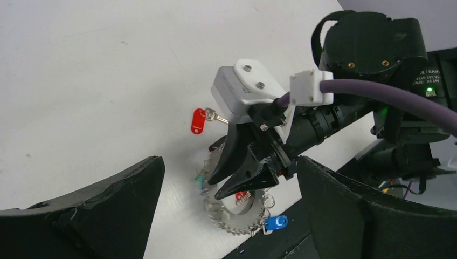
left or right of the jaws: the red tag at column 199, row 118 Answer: left
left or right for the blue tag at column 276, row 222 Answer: right
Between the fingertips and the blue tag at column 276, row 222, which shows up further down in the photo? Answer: the blue tag at column 276, row 222
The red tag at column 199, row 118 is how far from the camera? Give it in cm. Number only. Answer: 42.5
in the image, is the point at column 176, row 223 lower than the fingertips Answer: yes
